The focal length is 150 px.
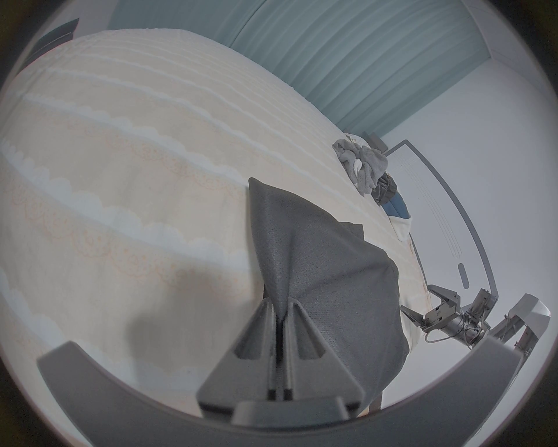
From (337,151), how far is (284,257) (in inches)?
18.85

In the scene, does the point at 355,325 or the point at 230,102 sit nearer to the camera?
the point at 355,325

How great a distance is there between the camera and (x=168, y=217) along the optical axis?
0.272 ft

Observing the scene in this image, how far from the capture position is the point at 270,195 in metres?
0.128

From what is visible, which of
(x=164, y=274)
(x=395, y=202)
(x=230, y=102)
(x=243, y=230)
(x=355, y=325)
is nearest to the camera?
(x=164, y=274)

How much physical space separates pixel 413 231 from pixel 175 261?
1.253m

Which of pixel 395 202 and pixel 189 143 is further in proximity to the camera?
pixel 395 202

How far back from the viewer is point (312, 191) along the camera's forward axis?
0.215 m

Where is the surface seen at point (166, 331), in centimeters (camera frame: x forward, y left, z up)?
(5.6, 5.7, -5.6)

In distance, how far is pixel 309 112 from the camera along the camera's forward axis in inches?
23.23

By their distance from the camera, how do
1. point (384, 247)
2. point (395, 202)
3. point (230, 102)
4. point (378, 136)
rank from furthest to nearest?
point (378, 136) > point (395, 202) > point (384, 247) > point (230, 102)

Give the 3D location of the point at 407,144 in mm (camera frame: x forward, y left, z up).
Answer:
(1016, -1192, 728)

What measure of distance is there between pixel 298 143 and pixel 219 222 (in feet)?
0.792

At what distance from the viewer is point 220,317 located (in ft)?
0.254

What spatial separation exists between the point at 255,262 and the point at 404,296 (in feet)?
1.525

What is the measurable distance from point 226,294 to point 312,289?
0.237 feet

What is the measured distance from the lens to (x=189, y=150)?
0.114m

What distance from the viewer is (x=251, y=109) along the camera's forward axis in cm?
22.6

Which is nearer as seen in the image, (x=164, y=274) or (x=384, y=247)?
(x=164, y=274)

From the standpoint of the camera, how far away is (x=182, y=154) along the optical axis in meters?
0.107

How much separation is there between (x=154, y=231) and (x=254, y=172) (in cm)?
10.9

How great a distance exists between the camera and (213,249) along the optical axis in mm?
94

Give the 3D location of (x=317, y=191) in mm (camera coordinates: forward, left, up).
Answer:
(225, -60, 51)
